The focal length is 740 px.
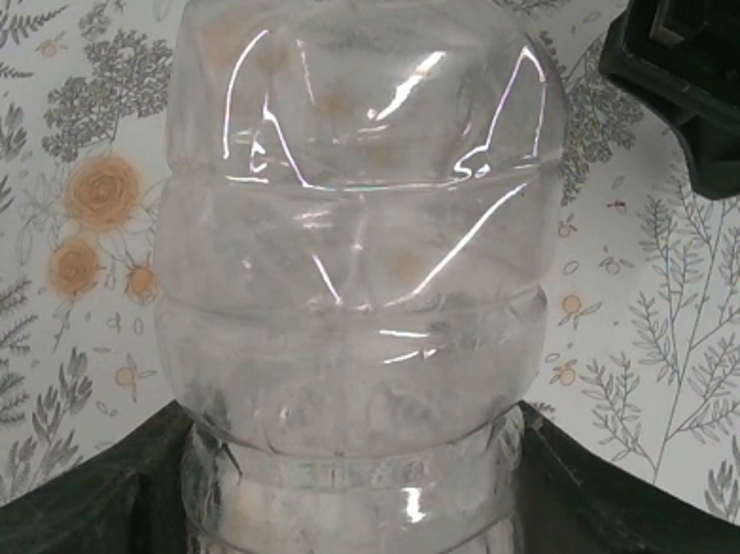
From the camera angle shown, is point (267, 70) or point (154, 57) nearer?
point (267, 70)

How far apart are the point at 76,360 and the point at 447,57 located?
318 millimetres

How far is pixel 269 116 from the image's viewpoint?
10.1 centimetres

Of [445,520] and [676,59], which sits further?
[676,59]

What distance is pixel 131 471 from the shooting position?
9.9cm

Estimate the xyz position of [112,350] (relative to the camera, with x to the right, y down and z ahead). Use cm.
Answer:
(-12.9, 3.7, 36.7)

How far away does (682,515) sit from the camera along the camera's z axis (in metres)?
0.084

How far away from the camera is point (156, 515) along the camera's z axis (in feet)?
0.323

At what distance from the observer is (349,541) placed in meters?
0.106

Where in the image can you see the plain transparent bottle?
(358,331)

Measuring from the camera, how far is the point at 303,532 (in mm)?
106

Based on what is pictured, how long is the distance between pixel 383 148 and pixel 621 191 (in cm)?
29.0

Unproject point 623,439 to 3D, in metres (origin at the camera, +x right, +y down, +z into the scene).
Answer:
(0.116, 0.074, 0.337)

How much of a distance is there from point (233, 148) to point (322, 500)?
5.2 cm

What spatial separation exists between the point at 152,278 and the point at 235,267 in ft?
0.941

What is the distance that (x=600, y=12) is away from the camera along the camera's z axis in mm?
384

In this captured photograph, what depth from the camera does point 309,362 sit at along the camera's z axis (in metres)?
0.103

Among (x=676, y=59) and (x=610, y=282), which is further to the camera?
(x=610, y=282)
